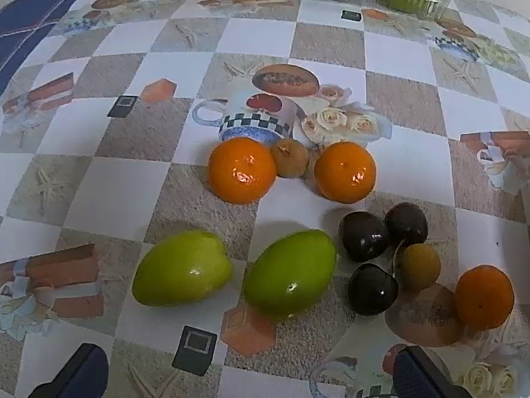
> In standard image pixel coordinates, would the check x(the green mango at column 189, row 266) < x(the green oval fruit at column 293, row 271) pass? Return JSON.
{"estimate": "yes"}
> If a robot misplaced the green oval fruit at column 293, row 271 onto the green mango's location, which direction in the image fixes it, left or right? Return JSON.
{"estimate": "right"}
